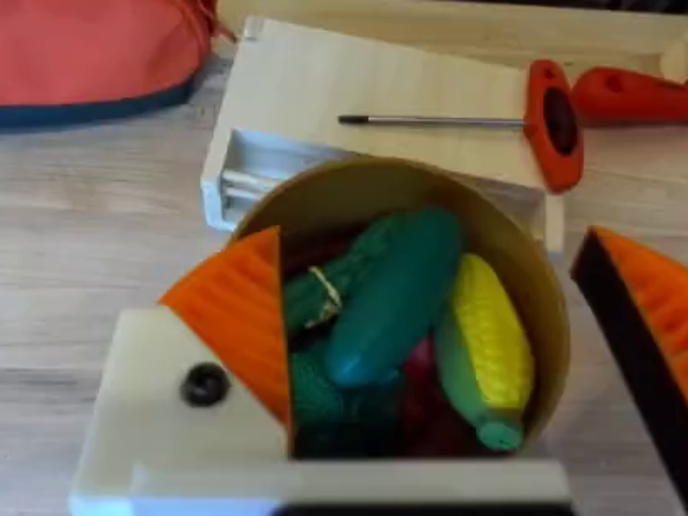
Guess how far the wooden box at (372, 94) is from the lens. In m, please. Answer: about 0.367 m
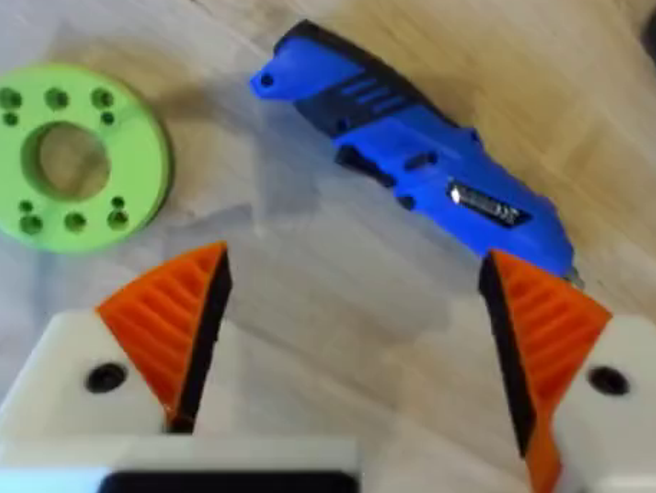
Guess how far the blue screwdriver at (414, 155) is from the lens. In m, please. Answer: about 0.261 m
